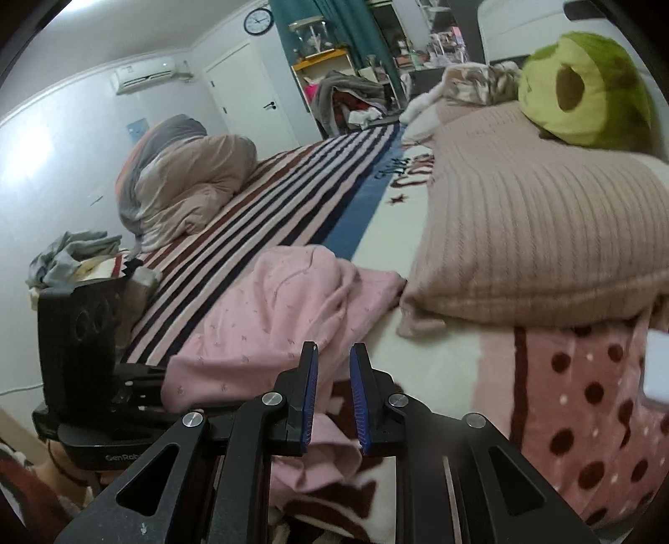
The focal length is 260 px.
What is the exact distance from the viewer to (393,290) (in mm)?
239

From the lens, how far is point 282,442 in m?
0.063

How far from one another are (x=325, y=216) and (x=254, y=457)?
461 millimetres

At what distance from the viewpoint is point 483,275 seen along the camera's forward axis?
0.162 meters

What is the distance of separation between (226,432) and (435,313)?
17.6cm

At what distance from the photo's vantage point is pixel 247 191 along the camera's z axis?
89.2cm

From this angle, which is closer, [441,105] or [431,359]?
[431,359]

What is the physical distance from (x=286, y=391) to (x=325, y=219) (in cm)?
41.9

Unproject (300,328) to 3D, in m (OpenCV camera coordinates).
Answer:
(-0.021, 0.033, 0.193)

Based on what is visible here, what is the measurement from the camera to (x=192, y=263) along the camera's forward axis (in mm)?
540

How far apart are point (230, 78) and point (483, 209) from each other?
3.787 metres

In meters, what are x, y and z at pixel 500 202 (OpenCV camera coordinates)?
(0.137, -0.065, 0.163)

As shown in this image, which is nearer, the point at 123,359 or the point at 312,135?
the point at 123,359

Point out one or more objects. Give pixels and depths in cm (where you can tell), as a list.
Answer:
- polka-dot blanket [586, 398]
- rolled duvet [184, 180]: 75.6 cm

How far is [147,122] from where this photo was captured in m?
1.903

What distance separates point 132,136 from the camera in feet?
5.831

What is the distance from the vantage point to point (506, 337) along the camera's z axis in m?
0.163

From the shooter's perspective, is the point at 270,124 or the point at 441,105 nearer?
the point at 441,105
